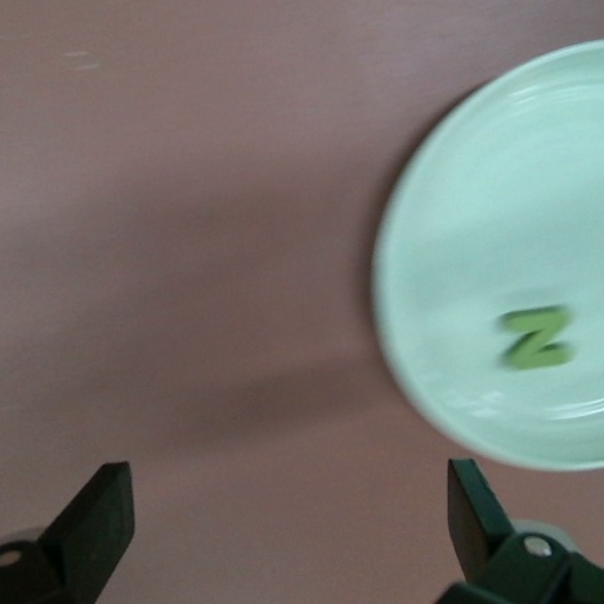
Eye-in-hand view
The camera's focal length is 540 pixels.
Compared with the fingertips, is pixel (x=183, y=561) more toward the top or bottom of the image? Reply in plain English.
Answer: Pixel (x=183, y=561) is nearer the bottom of the image than the fingertips.
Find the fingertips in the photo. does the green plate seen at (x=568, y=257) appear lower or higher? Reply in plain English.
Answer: The green plate seen at (x=568, y=257) is higher in the photo.
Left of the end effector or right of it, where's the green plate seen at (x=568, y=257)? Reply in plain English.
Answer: For the green plate, it's right.
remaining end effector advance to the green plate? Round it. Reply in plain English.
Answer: Looks like 0.10 m.
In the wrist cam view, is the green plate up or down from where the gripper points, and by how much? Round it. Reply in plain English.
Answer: Should be 0.06 m up.
